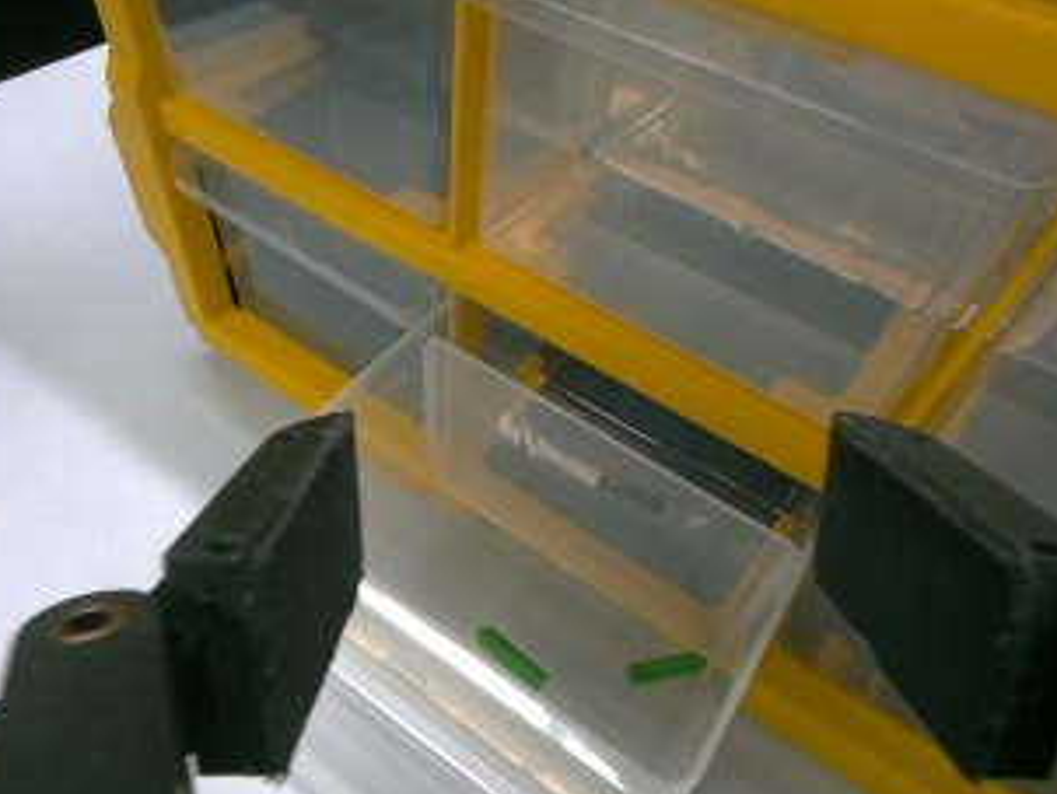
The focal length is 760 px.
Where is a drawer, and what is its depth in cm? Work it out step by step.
Location: (775, 194)
Opposite edges: (487, 105), (983, 287)
Span in pixels = sqrt((983 - 487)^2 + (287 - 105)^2) = 528 px
Actual span ≈ 11.1 cm
Distance = focal length * actual span / span in pixels = 760 * 11.1 / 528 = 16.0 cm
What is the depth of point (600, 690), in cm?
25.5
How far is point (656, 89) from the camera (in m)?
0.151
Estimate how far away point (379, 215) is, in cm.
21.7
